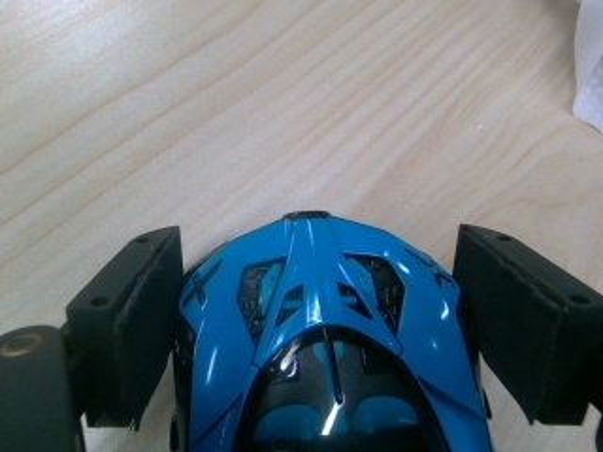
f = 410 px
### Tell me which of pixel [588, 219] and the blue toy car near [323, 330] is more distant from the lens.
Pixel [588, 219].

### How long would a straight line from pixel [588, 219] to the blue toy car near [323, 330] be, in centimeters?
11.0 cm.

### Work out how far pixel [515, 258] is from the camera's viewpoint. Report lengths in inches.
3.1 in.

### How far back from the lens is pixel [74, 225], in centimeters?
11.2 cm.

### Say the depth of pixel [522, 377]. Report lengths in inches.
2.9 in.

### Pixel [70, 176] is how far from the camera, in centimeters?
11.7 cm.

